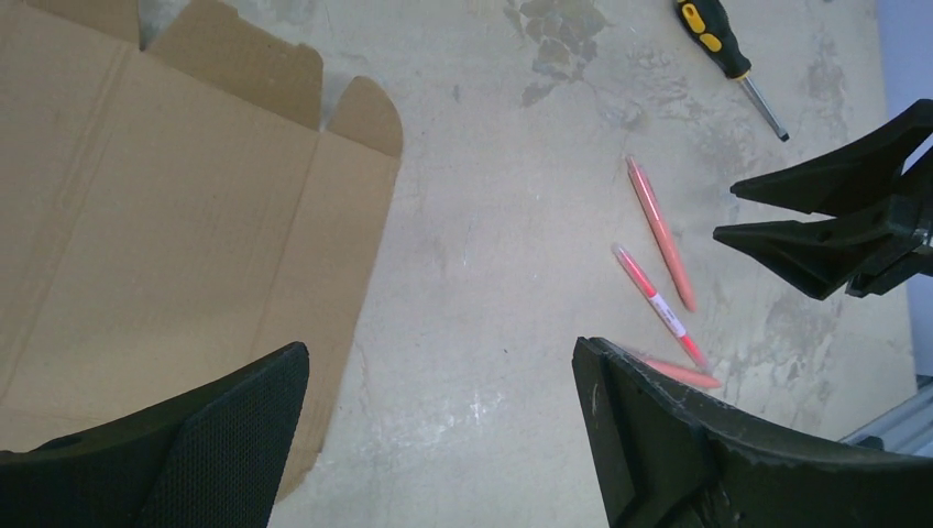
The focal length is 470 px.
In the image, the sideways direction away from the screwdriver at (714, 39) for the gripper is left.
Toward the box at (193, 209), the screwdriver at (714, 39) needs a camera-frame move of 35.9 centimeters to the left, 17.4 centimeters down and 17.7 centimeters back.
